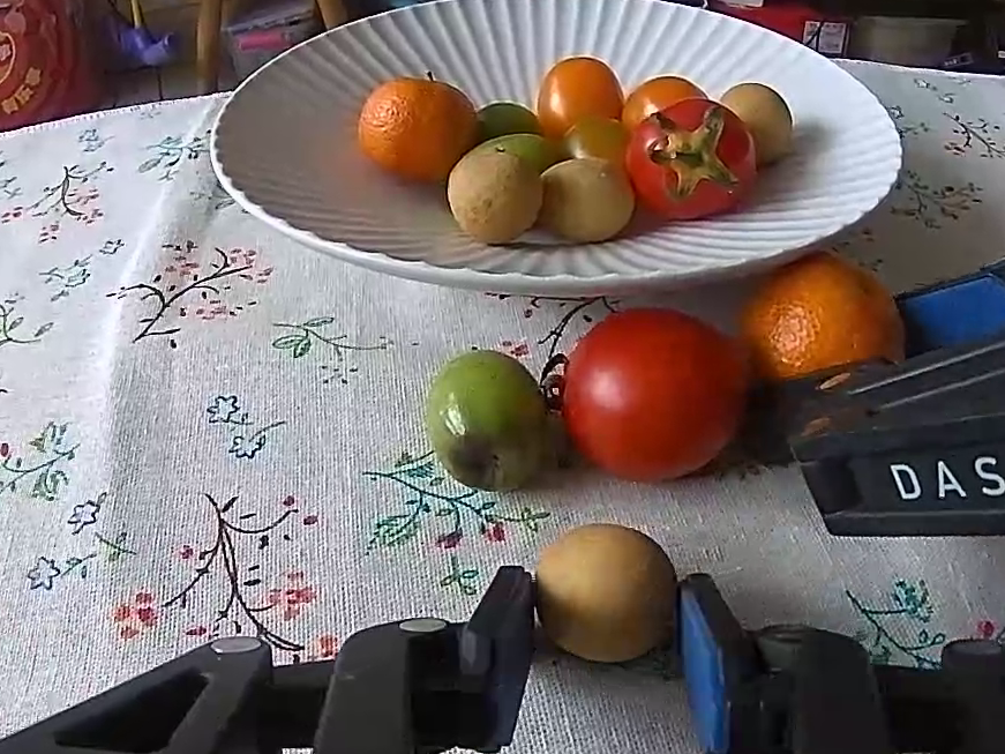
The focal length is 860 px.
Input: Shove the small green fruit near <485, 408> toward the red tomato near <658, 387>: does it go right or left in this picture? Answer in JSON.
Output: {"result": "right"}
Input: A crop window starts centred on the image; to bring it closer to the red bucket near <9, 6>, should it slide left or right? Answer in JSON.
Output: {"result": "left"}
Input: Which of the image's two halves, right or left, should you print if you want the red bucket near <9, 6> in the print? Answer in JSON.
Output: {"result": "left"}
